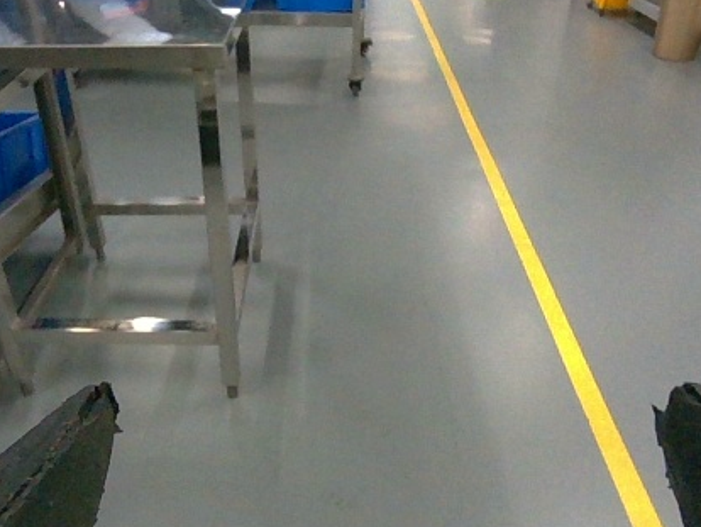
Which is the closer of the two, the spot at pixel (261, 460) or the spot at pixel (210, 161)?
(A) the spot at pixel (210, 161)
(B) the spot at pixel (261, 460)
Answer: (A)
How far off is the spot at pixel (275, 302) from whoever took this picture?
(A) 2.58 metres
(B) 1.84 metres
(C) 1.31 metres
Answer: (B)
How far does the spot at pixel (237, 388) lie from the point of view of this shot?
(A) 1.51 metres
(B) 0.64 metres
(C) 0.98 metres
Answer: (A)
